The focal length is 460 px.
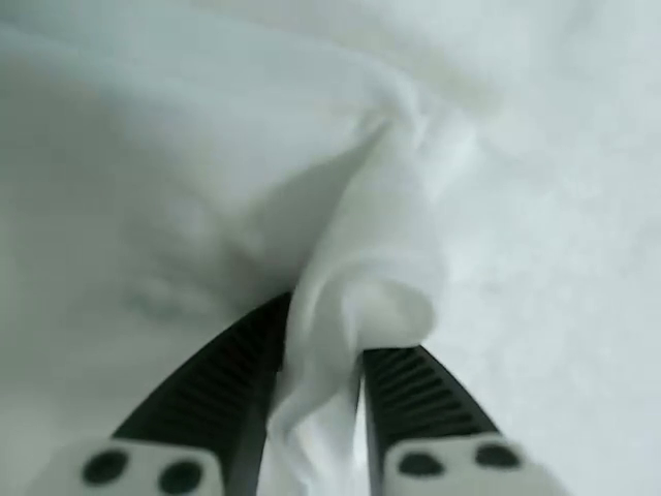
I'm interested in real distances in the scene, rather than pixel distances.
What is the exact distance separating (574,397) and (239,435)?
98 millimetres

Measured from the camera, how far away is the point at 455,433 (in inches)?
3.35

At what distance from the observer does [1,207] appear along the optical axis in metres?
0.100

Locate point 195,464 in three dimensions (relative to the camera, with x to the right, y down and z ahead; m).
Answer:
(-0.023, 0.034, 0.074)

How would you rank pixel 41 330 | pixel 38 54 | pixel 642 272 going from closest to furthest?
1. pixel 38 54
2. pixel 642 272
3. pixel 41 330

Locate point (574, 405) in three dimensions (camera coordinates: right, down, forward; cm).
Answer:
(6.7, 4.5, 13.5)

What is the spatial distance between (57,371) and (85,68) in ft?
0.312

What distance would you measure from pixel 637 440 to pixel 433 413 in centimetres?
9.5

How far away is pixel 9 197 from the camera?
99 mm

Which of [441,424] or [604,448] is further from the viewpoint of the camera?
[604,448]

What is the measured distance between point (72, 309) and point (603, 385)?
0.144 metres

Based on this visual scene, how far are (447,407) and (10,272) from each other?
10.6 centimetres

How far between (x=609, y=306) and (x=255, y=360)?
0.273 ft

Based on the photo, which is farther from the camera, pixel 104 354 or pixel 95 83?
pixel 104 354

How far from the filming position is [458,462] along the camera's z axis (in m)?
0.075

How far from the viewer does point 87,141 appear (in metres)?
0.091

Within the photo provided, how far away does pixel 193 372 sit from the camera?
99 mm

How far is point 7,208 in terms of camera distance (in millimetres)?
100

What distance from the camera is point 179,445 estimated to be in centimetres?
8.1

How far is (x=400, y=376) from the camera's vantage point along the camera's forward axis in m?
0.100

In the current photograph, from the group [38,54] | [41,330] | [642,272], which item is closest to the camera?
[38,54]

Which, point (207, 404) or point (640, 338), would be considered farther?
point (640, 338)

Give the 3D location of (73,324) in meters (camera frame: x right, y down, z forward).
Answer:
(-0.072, 0.021, 0.125)
